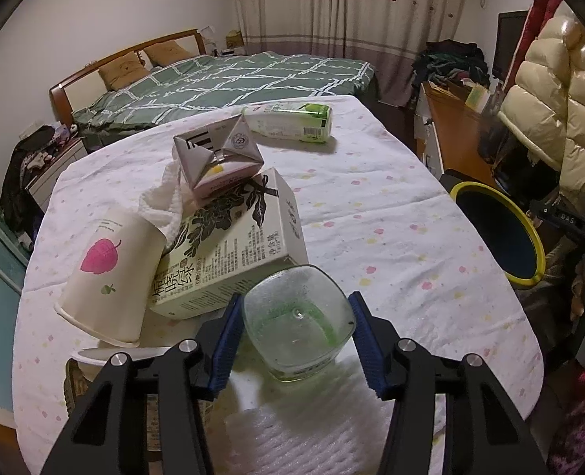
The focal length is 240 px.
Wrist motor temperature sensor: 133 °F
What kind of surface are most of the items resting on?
They are on a table with a pale, whitish top.
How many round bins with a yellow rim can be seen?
Just one.
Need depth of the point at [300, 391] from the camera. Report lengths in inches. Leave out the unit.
5.4
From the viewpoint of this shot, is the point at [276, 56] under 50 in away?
No
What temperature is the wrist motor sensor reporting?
The wrist motor sensor reports 133 °F.
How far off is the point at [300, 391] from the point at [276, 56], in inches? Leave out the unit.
96.1
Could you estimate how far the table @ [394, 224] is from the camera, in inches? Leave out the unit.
9.1
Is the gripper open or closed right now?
The gripper is partly closed, with its fingers around a rounded object.
